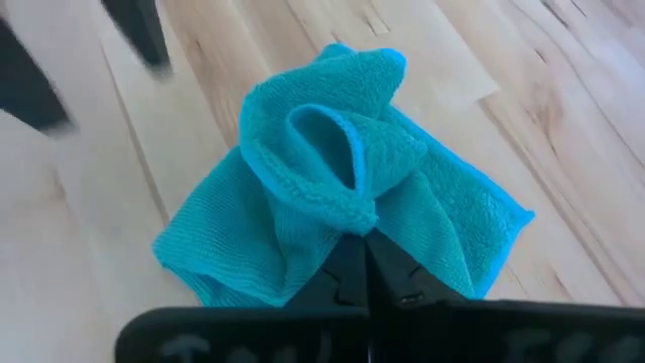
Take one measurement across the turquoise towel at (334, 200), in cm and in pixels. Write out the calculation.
Real size ≈ 13.8 cm
Endpoints: (240, 140), (484, 295)
Apparent size = sqrt((484 - 240)^2 + (295 - 140)^2) = 289 px
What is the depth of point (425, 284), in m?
0.067
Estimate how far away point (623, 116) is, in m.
0.216
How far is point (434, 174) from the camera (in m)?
0.173
